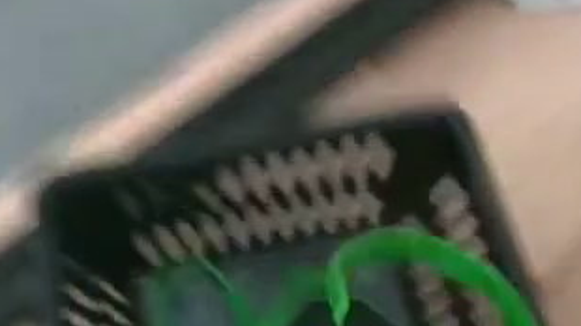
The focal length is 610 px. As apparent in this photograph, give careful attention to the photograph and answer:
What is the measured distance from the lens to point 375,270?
0.191 metres

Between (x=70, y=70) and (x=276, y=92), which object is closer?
(x=276, y=92)

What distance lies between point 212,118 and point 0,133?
3.528 feet

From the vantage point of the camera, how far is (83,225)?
0.155 metres

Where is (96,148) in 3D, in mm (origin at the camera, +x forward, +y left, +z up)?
(209, 67, 5)

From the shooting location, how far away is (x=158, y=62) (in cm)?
122.6

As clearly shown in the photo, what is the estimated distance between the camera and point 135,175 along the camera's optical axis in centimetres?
15.1

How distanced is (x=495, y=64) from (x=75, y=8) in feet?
3.956

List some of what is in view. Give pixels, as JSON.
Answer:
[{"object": "green rubber band", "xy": [469, 265]}, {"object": "black mesh tray", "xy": [240, 233]}]

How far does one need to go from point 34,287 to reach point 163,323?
0.039 meters

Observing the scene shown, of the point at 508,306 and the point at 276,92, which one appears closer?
the point at 508,306

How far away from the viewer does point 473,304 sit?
0.158 meters

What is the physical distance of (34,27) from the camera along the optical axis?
125.4 cm

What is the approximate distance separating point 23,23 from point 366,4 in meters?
1.207

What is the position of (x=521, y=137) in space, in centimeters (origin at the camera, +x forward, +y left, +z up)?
(22.0, -8.3, 0.9)

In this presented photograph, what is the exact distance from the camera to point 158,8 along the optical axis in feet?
4.243

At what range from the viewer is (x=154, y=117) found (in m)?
0.215

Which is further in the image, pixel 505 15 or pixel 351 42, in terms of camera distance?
pixel 505 15
